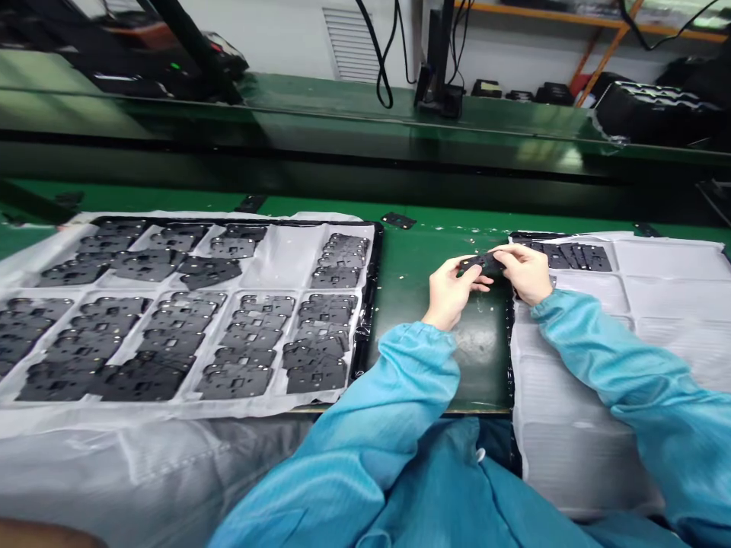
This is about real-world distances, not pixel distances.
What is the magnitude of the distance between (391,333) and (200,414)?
24.3 cm

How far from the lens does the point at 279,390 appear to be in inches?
14.08

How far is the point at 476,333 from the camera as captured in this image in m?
0.345

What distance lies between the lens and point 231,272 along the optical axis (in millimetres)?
482

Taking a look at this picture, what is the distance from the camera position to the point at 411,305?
0.392 m

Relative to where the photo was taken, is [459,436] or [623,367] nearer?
[623,367]

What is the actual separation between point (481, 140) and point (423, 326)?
3.268 feet

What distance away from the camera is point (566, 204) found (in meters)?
0.856

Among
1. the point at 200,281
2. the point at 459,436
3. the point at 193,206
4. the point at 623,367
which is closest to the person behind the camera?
the point at 623,367

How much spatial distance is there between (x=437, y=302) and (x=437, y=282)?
0.126ft

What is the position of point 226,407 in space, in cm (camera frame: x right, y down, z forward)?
(-15.2, 20.9, 36.0)

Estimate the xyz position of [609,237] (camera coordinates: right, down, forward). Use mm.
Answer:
(437, -91, 320)

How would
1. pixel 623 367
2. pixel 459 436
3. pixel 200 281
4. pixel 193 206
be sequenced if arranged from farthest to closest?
1. pixel 193 206
2. pixel 200 281
3. pixel 459 436
4. pixel 623 367

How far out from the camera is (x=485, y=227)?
1.554ft

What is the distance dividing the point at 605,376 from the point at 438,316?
22.3cm

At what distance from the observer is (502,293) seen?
36.7cm

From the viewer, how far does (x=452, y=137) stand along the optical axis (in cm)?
85.7

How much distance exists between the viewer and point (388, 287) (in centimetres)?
42.6

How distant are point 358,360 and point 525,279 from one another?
0.894 feet

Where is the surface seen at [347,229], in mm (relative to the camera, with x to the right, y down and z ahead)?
(-28, -113, 497)

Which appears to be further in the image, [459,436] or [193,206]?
[193,206]

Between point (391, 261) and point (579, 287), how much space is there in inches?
13.16
